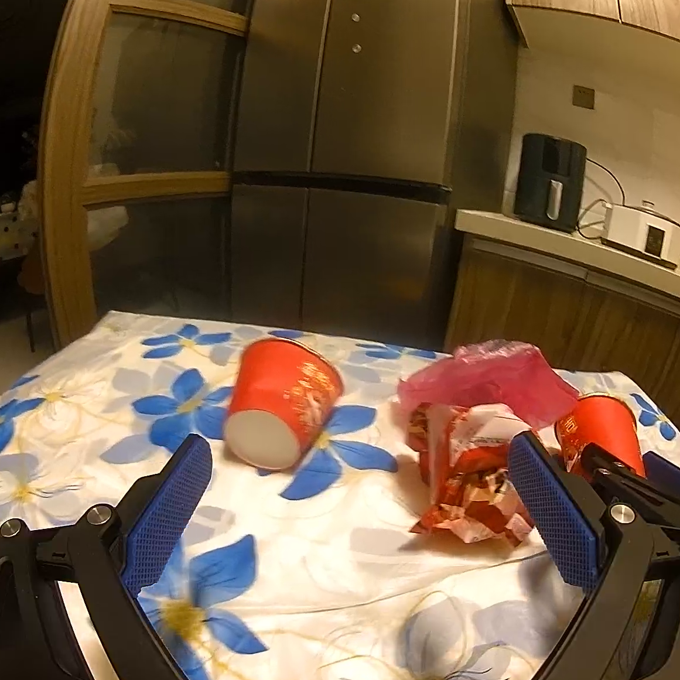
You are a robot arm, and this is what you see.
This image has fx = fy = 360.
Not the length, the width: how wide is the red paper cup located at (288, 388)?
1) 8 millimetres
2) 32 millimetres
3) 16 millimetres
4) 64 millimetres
4)
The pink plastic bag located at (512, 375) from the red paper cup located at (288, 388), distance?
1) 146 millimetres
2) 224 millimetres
1)
